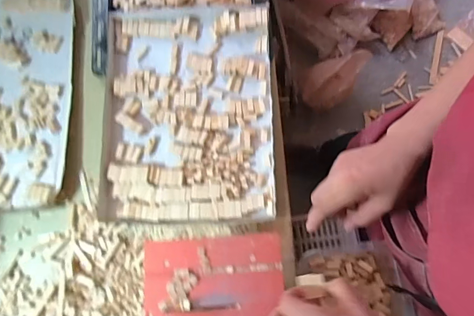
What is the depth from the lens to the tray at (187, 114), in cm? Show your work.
Edge pixels: (187, 9), (187, 222)
Real size across the view ≈ 38.8 cm
Size in the image = 222 − 9 = 213 px
Focal length ≈ 350 px
Depth = focal length × real size ÷ size in the image = 350 × 38.8 ÷ 213 = 63.8 cm
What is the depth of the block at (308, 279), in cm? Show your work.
Edge pixels: (295, 280), (325, 279)
Real size across the view ≈ 4.0 cm
Size in the image = √((325 − 295)² + (280 − 279)²) = 30 px
Depth = focal length × real size ÷ size in the image = 350 × 4.0 ÷ 30 = 46.7 cm
